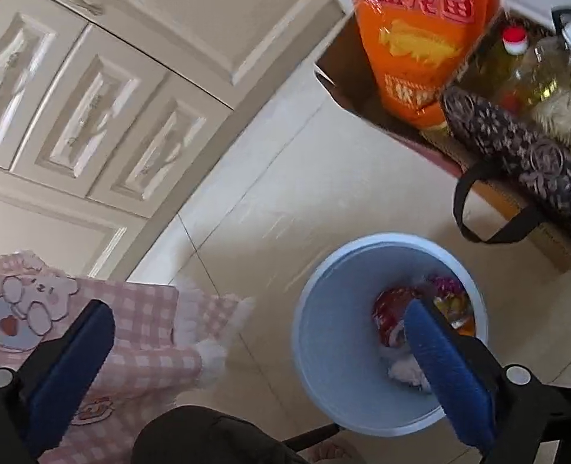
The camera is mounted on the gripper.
### Am I right that point [135, 71] is closer to the camera than point [258, 171], or not?
(A) No (B) Yes
(B)

### Point [478, 41] from point [258, 171], distance?
(A) 65.8 cm (B) 45.0 cm
(A)

### Which one's further back, point [159, 25] or point [478, 41]?
(A) point [159, 25] (B) point [478, 41]
(A)

### Say how much deeper point [153, 384] sits than point [99, 361].
(A) 21.0 cm (B) 10.3 cm (C) 5.1 cm
(A)

### What's the straight distance from point [159, 25] over to point [153, 384]?
(A) 68.6 cm (B) 144.7 cm (C) 305.1 cm (D) 643.4 cm
(A)

